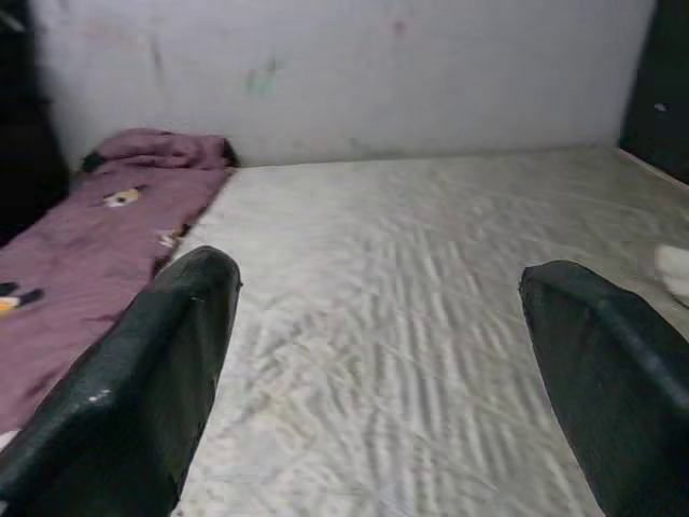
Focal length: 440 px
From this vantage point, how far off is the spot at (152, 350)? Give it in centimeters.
It's 6.3 cm away.
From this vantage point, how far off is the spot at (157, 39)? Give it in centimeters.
It's 130.1 cm away.
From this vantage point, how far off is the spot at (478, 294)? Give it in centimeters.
It's 80.0 cm away.
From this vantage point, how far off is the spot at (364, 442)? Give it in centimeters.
It's 55.6 cm away.
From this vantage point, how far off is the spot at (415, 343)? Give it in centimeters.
It's 70.3 cm away.
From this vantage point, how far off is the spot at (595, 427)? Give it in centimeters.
It's 7.5 cm away.
